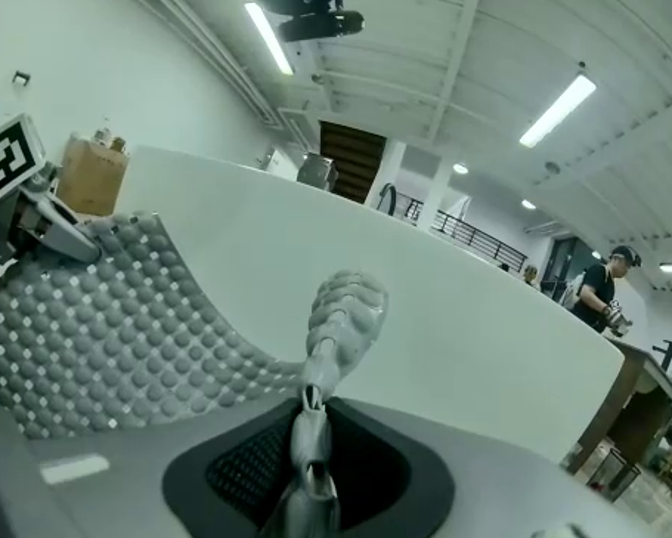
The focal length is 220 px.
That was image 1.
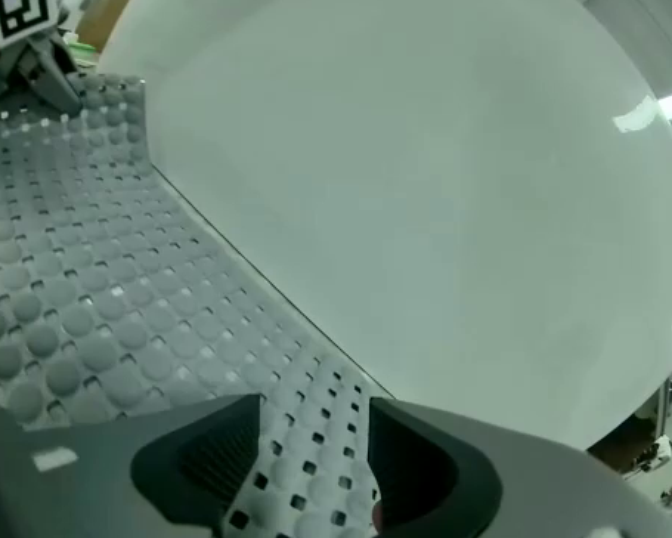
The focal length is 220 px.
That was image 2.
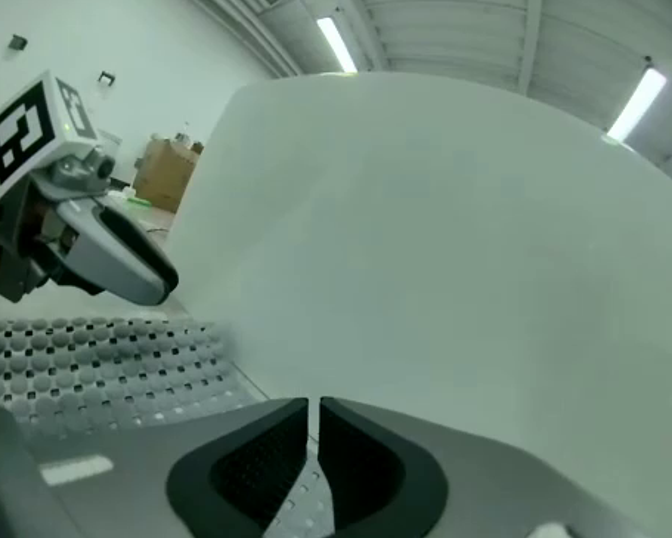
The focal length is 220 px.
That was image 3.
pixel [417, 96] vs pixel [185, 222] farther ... Pixel [185, 222]
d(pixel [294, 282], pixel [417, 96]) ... 1.0 feet
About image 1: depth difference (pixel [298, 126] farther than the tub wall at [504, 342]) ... 11.1 feet
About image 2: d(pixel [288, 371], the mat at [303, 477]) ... 0.3 feet
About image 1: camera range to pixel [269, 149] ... 14.2 feet
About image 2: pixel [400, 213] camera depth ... 0.7 feet
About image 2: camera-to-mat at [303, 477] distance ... 0.4 feet
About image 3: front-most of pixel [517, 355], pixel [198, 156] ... Pixel [517, 355]
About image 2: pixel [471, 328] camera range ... 0.8 feet
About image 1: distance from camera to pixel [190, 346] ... 0.7 feet
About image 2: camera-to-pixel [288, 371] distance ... 0.7 feet
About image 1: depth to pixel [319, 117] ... 10.6 feet
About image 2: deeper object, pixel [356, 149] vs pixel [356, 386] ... Pixel [356, 386]
